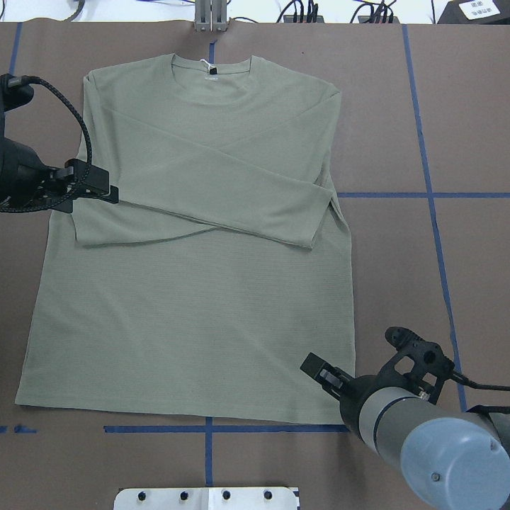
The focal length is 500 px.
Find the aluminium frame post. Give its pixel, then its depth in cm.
(210, 15), 98.9 cm
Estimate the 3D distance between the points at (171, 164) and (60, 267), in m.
0.270
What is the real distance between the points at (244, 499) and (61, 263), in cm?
47.6
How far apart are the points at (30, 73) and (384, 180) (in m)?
0.720
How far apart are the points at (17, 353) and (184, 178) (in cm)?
40.9
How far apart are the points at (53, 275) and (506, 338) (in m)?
0.761
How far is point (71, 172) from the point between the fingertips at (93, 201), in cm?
12.1
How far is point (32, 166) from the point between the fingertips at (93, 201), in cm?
13.8
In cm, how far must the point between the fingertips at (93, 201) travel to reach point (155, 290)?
21.8
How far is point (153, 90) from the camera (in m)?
0.977
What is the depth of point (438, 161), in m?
0.930
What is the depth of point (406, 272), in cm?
85.2
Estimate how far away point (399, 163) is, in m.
0.931
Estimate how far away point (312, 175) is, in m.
0.890
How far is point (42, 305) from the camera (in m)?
0.815
